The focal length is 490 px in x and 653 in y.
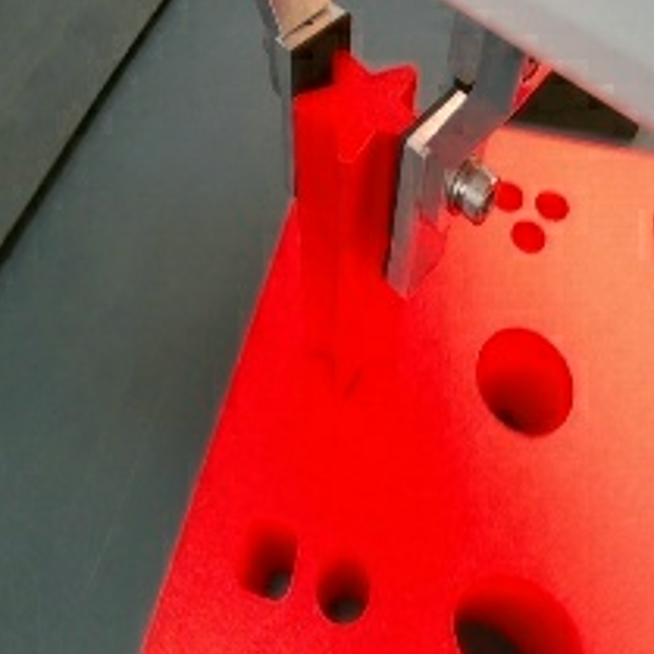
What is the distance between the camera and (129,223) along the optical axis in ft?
0.994

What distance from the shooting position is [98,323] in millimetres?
269

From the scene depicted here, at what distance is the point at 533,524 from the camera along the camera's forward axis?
0.161m

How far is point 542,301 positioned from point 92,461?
0.689ft

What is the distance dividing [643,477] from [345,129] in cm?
13.6

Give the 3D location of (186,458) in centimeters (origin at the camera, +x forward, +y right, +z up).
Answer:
(23.1, -6.6, -4.6)

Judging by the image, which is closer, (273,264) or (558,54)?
(558,54)

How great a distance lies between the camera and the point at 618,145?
0.312m

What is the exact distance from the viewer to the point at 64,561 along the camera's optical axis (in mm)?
213

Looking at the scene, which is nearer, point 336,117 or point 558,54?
point 558,54

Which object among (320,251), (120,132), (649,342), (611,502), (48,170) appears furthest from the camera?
(120,132)

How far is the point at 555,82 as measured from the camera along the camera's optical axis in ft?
1.004

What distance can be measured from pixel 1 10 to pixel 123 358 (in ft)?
0.658

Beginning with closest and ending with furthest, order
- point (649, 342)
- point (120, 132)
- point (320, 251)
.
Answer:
point (320, 251)
point (649, 342)
point (120, 132)

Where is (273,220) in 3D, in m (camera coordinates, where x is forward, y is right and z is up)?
(0.297, -0.032, 0.049)

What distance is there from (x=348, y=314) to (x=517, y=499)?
75mm

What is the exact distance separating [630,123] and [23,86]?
39.4 centimetres

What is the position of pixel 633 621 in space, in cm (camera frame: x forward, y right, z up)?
(14.7, 9.2, -6.6)

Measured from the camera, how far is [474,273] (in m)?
0.208

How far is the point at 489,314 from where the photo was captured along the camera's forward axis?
0.651 feet

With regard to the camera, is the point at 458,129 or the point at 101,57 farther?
the point at 101,57

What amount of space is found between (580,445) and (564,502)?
1.8 cm

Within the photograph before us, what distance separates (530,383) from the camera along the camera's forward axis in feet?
0.669
